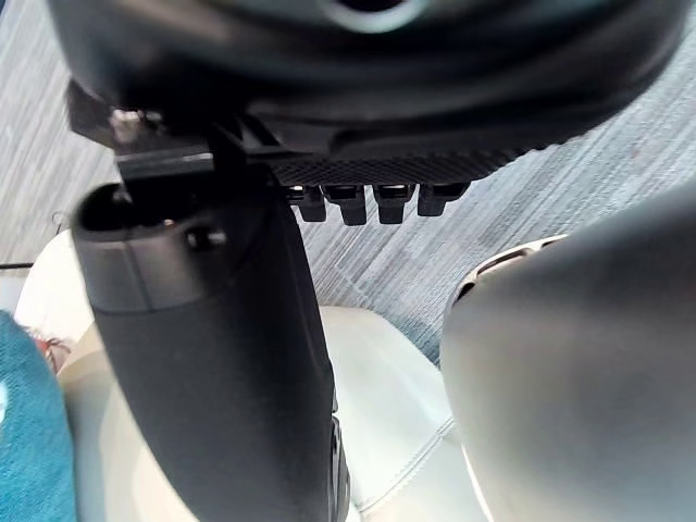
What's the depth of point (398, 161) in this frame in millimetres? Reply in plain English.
That's 67 mm.

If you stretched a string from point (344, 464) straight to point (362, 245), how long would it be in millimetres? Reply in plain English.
Just about 644 mm.

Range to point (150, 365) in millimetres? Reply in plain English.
I'd say 53 mm.

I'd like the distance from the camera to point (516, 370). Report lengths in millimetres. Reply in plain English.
Close to 121 mm.

